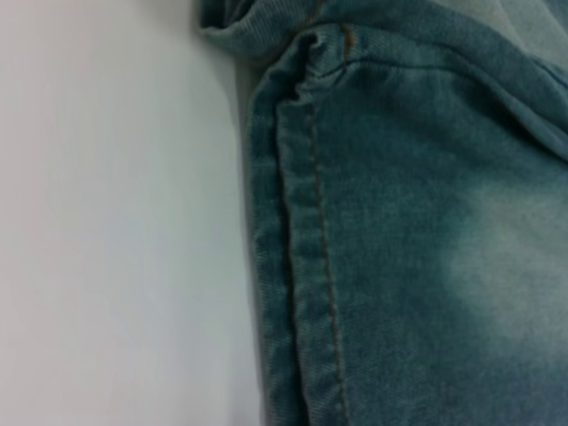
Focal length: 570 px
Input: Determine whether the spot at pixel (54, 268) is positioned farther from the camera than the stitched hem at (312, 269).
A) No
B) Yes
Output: A
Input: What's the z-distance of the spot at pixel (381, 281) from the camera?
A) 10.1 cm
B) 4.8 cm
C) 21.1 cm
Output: C
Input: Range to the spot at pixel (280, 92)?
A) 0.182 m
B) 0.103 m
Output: A
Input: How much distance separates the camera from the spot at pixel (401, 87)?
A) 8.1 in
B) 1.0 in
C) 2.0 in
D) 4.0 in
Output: A
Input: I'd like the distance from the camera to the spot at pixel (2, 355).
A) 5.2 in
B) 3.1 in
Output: A
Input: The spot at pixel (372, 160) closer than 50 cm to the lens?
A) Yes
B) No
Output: A
